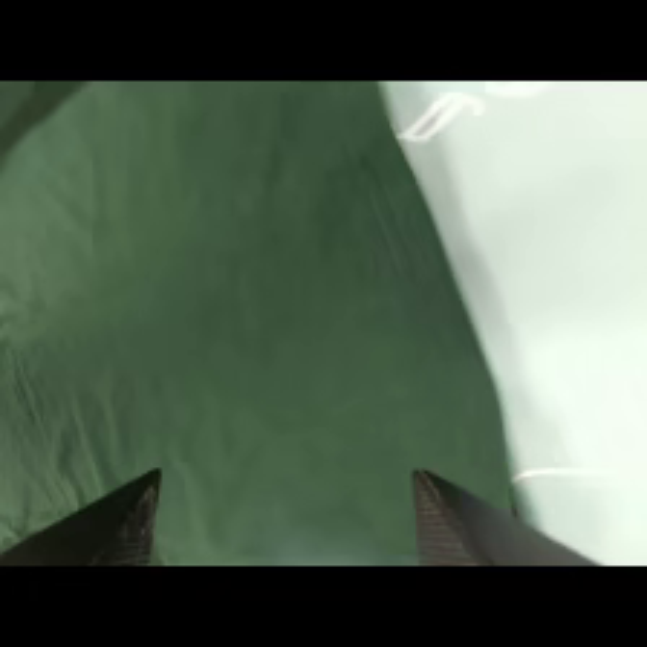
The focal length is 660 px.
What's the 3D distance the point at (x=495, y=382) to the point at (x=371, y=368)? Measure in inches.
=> Roughly 2.1 in.
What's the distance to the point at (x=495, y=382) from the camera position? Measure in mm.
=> Its depth is about 231 mm.
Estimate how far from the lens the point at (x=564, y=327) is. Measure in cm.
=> The depth is 20.8 cm.
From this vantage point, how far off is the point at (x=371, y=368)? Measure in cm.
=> I'd say 26.6 cm.
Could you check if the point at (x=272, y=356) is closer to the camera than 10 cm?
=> no
